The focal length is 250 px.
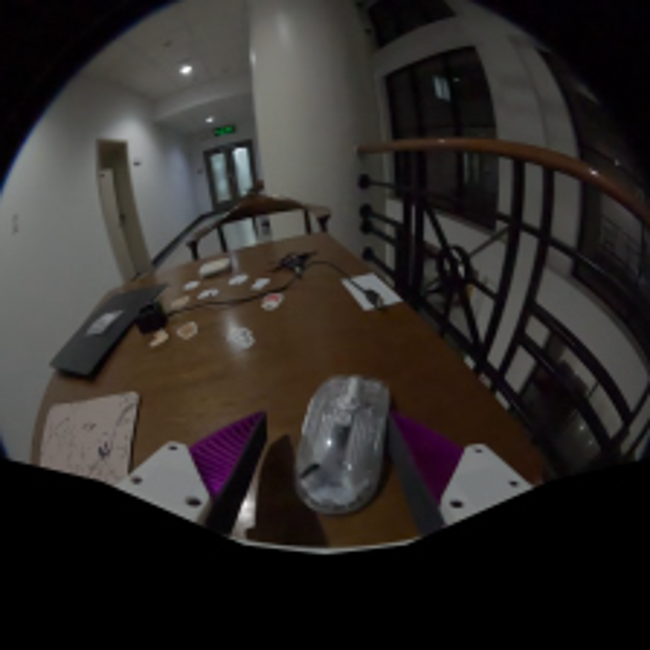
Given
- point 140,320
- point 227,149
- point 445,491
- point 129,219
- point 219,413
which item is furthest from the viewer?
point 227,149

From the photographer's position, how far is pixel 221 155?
17.141 feet

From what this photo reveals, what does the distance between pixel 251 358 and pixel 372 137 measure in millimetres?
1640

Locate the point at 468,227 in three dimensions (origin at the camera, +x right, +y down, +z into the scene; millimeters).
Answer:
(2063, -1388, 3049)

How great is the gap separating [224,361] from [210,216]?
23.788ft

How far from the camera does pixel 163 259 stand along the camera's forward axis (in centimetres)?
357.4

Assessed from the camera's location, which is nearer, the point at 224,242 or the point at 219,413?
the point at 219,413

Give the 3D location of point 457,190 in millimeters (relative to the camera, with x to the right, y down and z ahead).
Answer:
(2331, -2375, 3591)

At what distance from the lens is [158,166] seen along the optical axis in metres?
3.10

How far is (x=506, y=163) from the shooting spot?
2053mm

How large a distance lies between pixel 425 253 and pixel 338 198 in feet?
2.13

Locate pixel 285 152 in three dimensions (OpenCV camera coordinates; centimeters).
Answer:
(-23.8, -103.3, 126.0)

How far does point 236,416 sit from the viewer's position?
21.8 cm

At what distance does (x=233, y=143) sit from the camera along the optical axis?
5.13 m

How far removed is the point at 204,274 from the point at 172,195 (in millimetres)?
5154

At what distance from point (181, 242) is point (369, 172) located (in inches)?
177.34

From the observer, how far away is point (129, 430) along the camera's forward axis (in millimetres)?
193

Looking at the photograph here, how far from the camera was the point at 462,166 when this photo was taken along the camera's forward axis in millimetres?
3226

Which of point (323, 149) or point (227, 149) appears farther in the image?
point (227, 149)

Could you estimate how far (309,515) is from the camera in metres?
0.14

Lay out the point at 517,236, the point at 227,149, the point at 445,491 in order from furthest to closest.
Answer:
the point at 227,149 → the point at 517,236 → the point at 445,491

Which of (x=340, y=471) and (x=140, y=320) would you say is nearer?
(x=340, y=471)

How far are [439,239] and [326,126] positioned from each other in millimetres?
948
